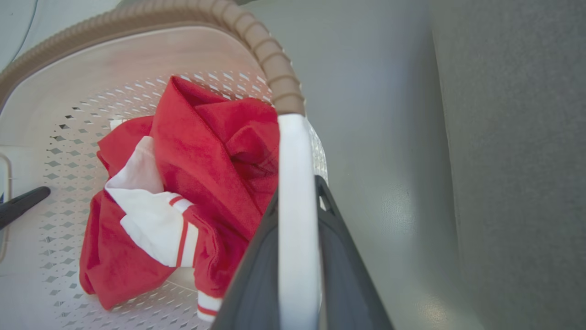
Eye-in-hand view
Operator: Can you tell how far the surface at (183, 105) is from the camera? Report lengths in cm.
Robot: about 16cm
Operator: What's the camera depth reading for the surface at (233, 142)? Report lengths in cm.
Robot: about 17cm
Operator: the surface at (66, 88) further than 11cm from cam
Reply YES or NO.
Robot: YES
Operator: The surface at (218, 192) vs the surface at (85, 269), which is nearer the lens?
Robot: the surface at (218, 192)
